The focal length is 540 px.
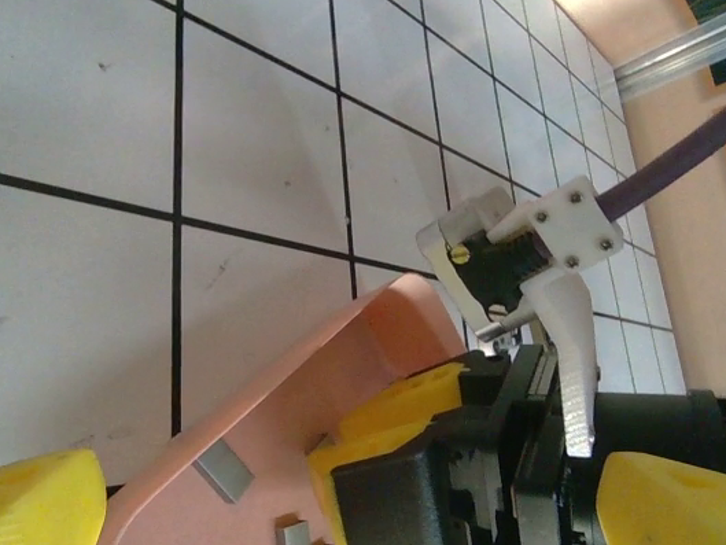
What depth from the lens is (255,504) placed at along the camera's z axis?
20.6 cm

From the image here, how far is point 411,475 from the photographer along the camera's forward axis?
159 mm

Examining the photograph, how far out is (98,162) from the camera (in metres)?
0.196

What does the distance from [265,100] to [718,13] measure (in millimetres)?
761

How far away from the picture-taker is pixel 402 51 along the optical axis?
378 mm

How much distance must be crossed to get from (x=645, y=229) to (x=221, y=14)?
651 millimetres

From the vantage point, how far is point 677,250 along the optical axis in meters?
0.780

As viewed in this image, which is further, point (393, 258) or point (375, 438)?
point (393, 258)

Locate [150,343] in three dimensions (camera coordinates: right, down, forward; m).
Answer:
(-0.077, 0.026, 0.194)

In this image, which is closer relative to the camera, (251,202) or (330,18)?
(251,202)

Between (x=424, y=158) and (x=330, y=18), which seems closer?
(x=330, y=18)

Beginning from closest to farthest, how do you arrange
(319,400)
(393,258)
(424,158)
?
(319,400), (393,258), (424,158)

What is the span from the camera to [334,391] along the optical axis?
0.826 ft

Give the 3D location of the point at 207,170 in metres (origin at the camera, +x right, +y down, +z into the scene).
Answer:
(-0.067, -0.044, 0.232)

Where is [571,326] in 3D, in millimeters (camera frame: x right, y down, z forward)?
(57, 15, 149)

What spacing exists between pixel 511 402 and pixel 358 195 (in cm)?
16.5

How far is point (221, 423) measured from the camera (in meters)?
0.171

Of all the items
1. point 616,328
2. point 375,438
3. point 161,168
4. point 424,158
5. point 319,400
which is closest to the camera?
point 375,438

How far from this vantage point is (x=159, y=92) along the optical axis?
224mm

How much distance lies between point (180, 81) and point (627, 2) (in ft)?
2.241

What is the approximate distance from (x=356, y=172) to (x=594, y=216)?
191 mm

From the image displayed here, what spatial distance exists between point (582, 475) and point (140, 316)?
0.507ft

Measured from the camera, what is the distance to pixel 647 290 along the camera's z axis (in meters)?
0.670
